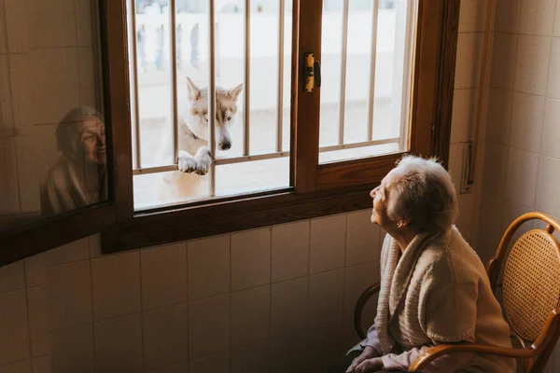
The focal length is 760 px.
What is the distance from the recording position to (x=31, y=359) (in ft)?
6.98

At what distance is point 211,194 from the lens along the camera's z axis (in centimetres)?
259

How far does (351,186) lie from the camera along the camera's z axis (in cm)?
275

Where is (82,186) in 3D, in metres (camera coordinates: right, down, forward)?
(-0.56, 0.00, 2.13)

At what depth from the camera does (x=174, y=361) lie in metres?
2.56

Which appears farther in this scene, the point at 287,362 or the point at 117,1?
the point at 287,362

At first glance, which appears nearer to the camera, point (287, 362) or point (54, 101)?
point (54, 101)

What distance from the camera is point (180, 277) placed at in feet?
8.18

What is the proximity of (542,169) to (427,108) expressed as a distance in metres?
0.48

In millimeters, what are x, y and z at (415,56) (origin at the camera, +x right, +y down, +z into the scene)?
(496, -476, 2762)

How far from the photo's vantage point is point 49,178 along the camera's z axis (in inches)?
80.0

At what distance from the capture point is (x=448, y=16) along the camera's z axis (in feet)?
9.11

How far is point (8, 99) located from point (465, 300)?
130 centimetres

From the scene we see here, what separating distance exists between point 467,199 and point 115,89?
157cm

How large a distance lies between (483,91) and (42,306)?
1848 mm

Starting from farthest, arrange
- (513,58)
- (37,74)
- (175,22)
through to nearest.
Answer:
(513,58), (175,22), (37,74)

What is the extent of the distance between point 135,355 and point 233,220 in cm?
55

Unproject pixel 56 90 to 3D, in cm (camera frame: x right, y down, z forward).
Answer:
(-59, -25, 201)

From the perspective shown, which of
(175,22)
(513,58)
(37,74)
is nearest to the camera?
(37,74)

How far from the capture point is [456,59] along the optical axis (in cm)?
287

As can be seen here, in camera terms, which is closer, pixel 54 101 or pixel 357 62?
pixel 54 101

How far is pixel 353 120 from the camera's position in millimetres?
2838

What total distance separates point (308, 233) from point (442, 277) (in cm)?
74
